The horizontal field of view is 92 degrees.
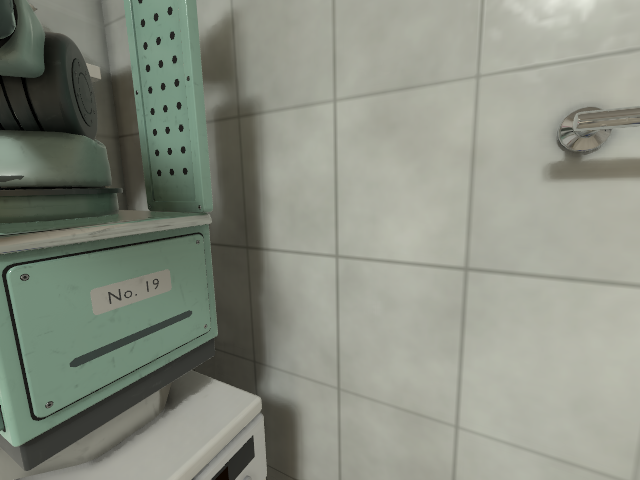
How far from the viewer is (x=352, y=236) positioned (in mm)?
506

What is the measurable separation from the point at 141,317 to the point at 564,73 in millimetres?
527

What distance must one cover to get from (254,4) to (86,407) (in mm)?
609

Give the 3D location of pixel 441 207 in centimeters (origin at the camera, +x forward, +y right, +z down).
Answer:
(43.4, 17.0, -4.6)

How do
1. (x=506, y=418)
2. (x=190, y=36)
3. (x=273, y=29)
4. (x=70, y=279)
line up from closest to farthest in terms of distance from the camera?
(x=70, y=279) < (x=190, y=36) < (x=506, y=418) < (x=273, y=29)

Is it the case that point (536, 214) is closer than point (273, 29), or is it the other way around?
point (536, 214)

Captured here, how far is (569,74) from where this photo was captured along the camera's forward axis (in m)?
0.347

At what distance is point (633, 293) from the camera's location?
13.80 inches

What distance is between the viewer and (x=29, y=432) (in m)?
0.240

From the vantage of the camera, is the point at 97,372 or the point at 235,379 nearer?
the point at 97,372

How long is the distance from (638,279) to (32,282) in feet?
1.917

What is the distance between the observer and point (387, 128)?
45.2cm

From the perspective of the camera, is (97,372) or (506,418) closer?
(97,372)

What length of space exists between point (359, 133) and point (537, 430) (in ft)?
1.593

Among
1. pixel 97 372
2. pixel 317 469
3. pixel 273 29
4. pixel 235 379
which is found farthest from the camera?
pixel 235 379

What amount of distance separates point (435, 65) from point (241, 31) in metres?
0.349

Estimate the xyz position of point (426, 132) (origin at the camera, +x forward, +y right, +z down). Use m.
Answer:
(0.427, 0.147, -0.148)

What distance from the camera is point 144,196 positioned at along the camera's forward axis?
75.6cm

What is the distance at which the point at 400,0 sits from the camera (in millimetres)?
417

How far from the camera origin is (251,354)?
665 mm

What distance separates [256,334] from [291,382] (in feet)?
0.392

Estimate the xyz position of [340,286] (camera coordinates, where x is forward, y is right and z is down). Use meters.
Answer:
(0.532, 0.035, 0.080)

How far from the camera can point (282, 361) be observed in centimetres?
62.5
